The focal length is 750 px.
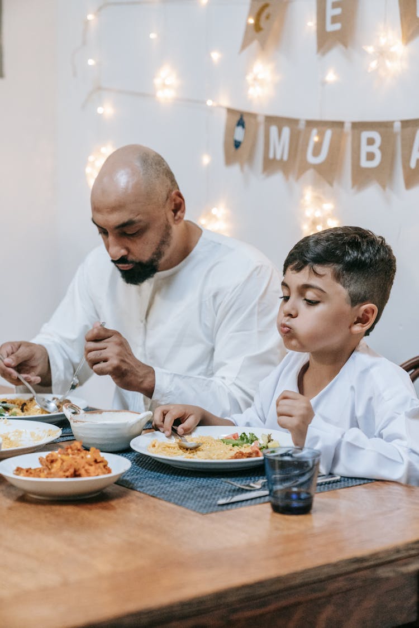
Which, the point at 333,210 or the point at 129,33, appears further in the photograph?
the point at 129,33

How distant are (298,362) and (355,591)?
0.86 m

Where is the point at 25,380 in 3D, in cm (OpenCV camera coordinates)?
(-54, 20, 223)

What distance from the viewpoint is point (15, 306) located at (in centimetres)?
418

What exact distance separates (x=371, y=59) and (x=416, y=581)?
193 cm

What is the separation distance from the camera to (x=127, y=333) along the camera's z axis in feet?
8.34

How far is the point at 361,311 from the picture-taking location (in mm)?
1657

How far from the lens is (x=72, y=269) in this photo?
13.9ft

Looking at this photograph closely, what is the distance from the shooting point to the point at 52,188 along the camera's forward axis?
4.31 meters

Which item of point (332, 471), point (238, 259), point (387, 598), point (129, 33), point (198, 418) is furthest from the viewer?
point (129, 33)

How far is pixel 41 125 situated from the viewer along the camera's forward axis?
4.21 metres

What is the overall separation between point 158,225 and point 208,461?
3.79 feet

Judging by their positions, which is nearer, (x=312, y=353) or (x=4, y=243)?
(x=312, y=353)

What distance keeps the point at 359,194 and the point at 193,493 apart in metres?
1.61

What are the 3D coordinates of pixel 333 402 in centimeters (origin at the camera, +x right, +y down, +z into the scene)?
(27, 19, 162)

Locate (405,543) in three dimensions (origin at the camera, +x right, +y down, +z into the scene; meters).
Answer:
(0.27, 0.32, 1.04)

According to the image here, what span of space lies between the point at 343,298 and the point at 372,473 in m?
0.43

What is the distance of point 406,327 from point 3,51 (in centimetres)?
271

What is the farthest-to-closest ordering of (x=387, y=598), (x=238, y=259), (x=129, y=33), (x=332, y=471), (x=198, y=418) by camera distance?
(x=129, y=33), (x=238, y=259), (x=198, y=418), (x=332, y=471), (x=387, y=598)

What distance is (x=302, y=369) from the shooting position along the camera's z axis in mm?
1795

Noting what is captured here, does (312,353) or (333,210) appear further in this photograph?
(333,210)

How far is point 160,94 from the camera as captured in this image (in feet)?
11.7

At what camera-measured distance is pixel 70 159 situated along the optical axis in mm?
4223
